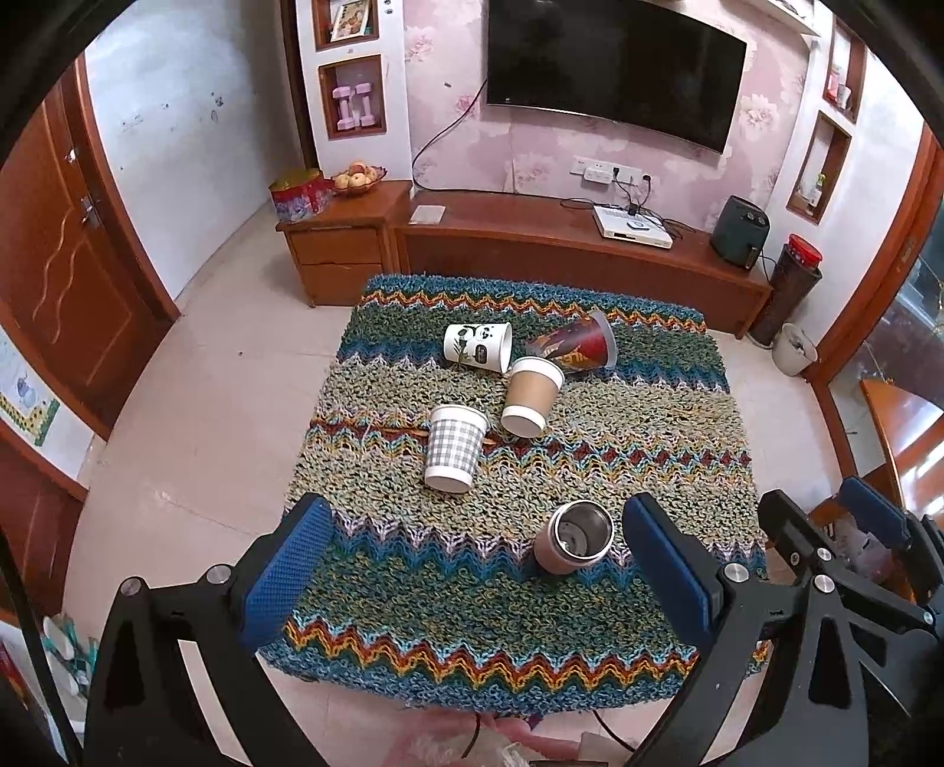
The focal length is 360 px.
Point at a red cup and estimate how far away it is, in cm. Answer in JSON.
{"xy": [575, 353], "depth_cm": 47.4}
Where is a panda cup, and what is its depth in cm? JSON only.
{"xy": [479, 347], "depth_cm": 48.3}
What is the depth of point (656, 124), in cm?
106.3
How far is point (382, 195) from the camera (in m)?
1.28
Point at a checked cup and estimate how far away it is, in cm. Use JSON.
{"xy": [453, 448], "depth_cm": 39.0}
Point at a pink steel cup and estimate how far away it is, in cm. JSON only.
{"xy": [573, 537], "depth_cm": 38.0}
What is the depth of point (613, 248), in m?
1.27
